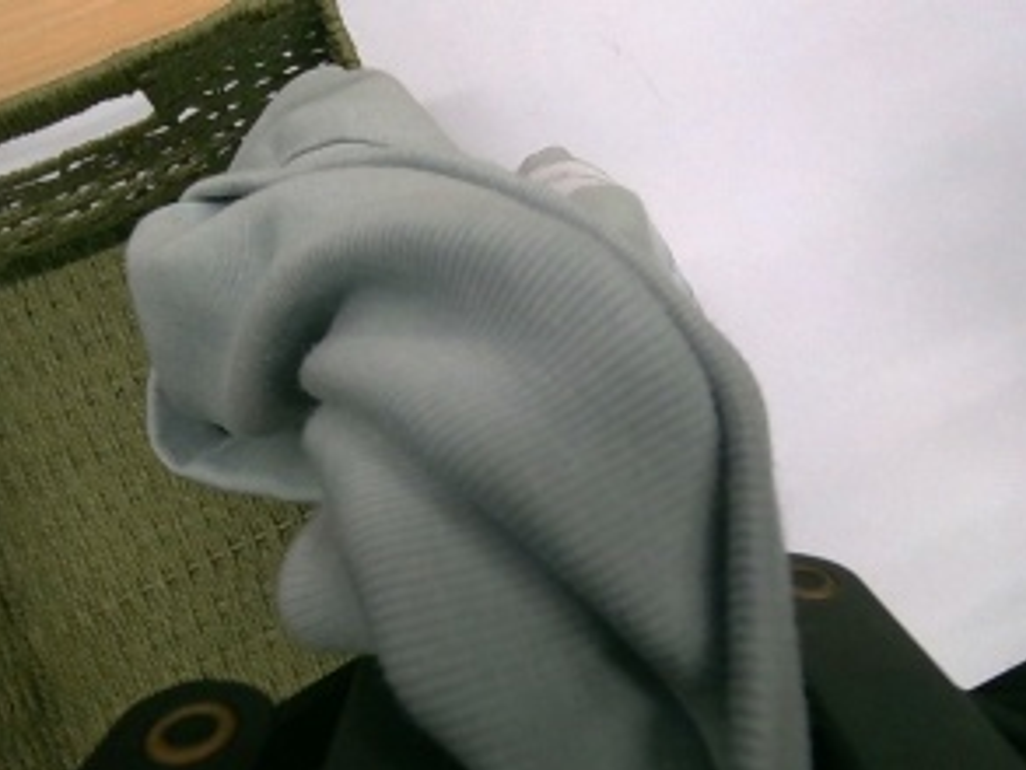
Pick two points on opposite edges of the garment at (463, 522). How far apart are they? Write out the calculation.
Actual span ≈ 5.1 cm
Opposite edges: (310, 640), (716, 330)
Apparent span = sqrt((716 - 310)^2 + (640 - 330)^2) = 511 px
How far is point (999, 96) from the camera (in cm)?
43.8
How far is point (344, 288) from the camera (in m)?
0.07
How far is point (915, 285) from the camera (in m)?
0.42
